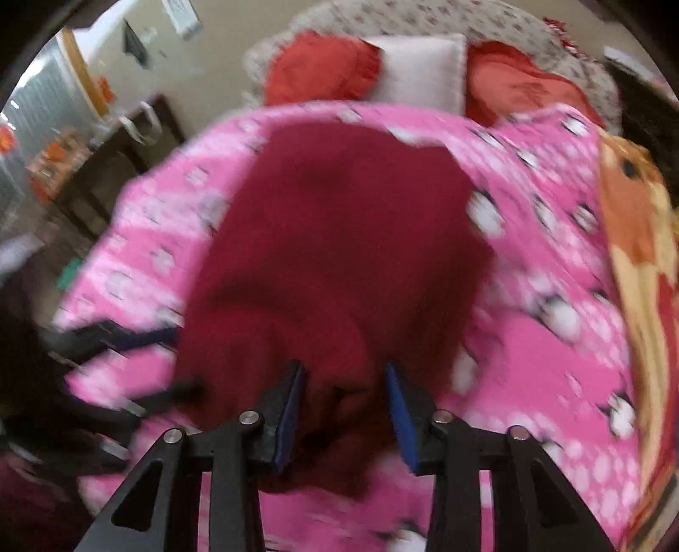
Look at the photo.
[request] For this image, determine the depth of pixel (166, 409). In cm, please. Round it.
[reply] 11cm or so.
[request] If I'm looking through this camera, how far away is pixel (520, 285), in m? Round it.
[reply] Roughly 0.17m from the viewpoint.
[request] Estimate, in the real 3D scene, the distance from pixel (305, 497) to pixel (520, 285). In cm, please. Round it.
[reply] Looks like 22cm.
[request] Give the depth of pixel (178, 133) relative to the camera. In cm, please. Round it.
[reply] I'd estimate 129cm.
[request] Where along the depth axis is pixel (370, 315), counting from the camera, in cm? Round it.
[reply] Depth: 12cm.
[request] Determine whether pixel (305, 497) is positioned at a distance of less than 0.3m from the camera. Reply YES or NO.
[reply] YES.
